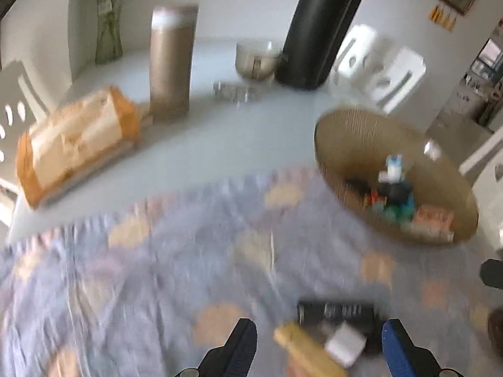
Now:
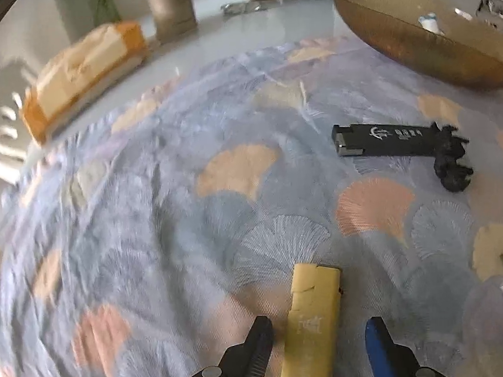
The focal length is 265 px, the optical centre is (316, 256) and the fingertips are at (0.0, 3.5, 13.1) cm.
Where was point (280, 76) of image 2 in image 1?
[255, 225]
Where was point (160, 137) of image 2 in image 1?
[158, 278]
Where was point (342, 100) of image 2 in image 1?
[301, 264]
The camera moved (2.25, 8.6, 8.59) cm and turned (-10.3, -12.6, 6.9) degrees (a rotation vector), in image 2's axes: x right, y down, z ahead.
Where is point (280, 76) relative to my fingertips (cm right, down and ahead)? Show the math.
Match in image 1: (255, 225)
Lens distortion: too large to triangulate
Estimated depth: about 20.2 cm
Right of the camera: about -3.4 cm
Down from the camera: about -16.7 cm
From the fingertips = (right, down, depth) - fingertips = (-3.4, -16.7, 20.2) - (0.0, 3.5, 13.1) = (-3.4, -20.2, 7.1) cm
Between the fingers? no
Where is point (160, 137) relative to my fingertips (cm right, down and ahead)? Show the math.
Match in image 1: (158, 278)
Lens distortion: too large to triangulate
Estimated depth: about 16.7 cm
Right of the camera: about -12.4 cm
Down from the camera: about -9.4 cm
From the fingertips = (right, down, depth) - fingertips = (-12.4, -9.4, 16.7) - (0.0, 3.5, 13.1) = (-12.4, -12.9, 3.6) cm
Between the fingers? no
